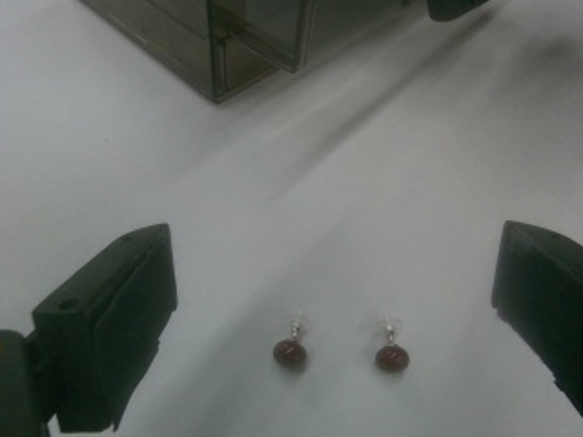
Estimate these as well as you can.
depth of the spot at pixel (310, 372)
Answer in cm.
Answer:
14 centimetres
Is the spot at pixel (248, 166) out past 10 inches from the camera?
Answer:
No
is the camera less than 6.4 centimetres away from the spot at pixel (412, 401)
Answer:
No
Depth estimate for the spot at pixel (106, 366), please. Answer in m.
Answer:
0.06 metres
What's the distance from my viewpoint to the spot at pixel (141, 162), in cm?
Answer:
17 centimetres
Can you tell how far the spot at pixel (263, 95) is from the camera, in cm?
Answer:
21 centimetres
